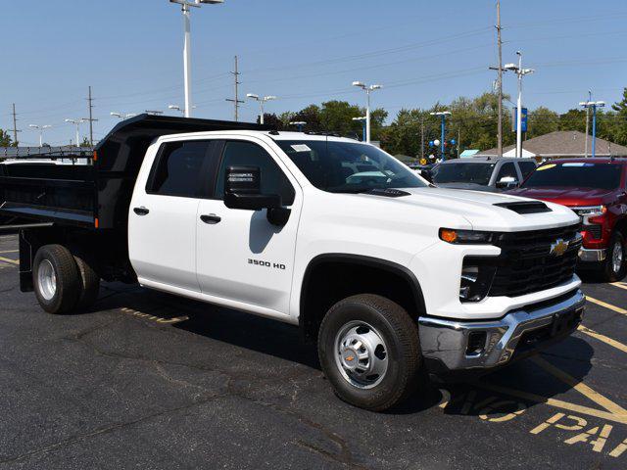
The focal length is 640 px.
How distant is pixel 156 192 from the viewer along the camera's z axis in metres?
5.90

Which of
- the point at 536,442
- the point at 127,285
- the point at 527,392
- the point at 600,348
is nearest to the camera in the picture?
the point at 536,442

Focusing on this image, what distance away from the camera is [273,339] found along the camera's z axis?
245 inches

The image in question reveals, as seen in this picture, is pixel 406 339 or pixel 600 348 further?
pixel 600 348

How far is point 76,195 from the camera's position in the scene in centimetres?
655

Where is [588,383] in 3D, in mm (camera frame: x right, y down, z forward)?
(2158, 1166, 5004)

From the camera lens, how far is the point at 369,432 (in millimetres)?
4055

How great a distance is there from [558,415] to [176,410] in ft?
8.59

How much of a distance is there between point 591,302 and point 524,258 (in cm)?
443

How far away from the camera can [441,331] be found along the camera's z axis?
383cm

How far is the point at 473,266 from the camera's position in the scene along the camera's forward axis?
12.7ft

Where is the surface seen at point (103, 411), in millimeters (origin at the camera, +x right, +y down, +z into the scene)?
(-1442, 1213, 4371)

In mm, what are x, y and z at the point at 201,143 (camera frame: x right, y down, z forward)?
(-994, -812, 5648)

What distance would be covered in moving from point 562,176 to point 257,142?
22.1 feet

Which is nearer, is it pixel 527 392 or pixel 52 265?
pixel 527 392

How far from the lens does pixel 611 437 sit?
4.00 metres

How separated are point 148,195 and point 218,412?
2.41m

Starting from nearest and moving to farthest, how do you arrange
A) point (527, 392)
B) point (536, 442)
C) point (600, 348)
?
1. point (536, 442)
2. point (527, 392)
3. point (600, 348)

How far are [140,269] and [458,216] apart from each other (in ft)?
11.1

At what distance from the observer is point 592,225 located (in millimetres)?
8727

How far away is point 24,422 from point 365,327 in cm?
233

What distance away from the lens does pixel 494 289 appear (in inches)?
154
